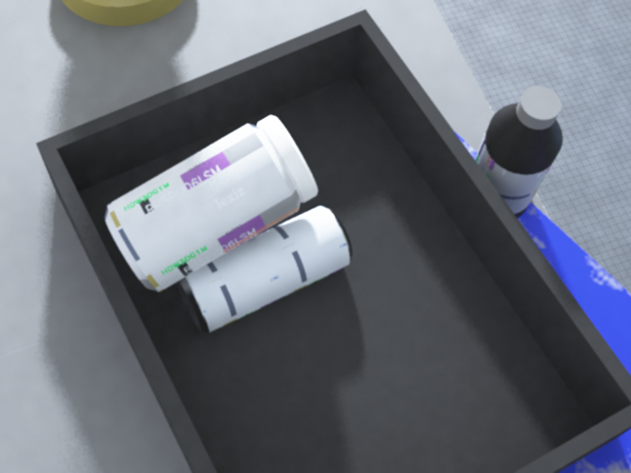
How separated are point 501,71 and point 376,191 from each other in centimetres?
118.0

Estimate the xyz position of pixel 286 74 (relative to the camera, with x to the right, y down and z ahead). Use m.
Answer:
(-0.025, -0.140, 0.769)

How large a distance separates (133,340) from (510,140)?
31.7 cm

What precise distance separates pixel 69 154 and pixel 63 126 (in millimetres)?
94

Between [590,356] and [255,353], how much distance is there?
25.1cm

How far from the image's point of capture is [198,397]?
2.236 ft

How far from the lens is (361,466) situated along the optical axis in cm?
66.5

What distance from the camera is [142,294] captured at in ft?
2.351

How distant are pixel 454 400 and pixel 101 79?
0.425 metres

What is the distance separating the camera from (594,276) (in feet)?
2.464

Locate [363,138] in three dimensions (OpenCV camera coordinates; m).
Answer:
(0.043, -0.088, 0.796)

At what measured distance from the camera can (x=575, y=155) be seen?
70.05 inches

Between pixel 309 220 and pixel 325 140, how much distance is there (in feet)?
0.392

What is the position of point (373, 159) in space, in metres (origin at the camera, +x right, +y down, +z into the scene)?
(0.051, -0.068, 0.787)

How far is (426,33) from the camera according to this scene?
33.76 inches

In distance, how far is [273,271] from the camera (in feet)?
2.227

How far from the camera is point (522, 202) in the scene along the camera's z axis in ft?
2.425

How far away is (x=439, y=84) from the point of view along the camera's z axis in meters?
0.831
